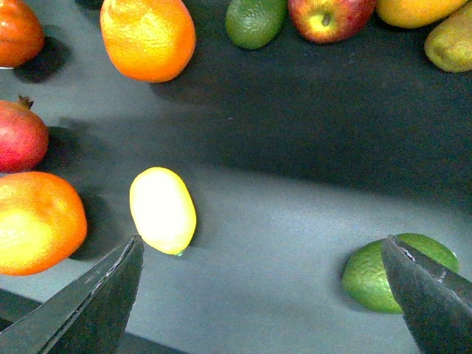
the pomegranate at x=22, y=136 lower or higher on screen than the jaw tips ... Higher
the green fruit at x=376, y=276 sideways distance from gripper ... 8.8 cm right
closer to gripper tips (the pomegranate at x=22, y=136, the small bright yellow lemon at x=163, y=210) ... The small bright yellow lemon
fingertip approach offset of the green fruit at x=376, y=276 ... 6.4 cm
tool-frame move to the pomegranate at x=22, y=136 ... 22.8 cm left, then 4.0 cm down, then 20.5 cm forward
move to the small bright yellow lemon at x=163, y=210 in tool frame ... 6.9 cm left, then 7.5 cm down, then 12.4 cm forward
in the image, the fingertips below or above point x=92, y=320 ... Above
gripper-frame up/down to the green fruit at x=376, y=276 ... 8.7 cm down
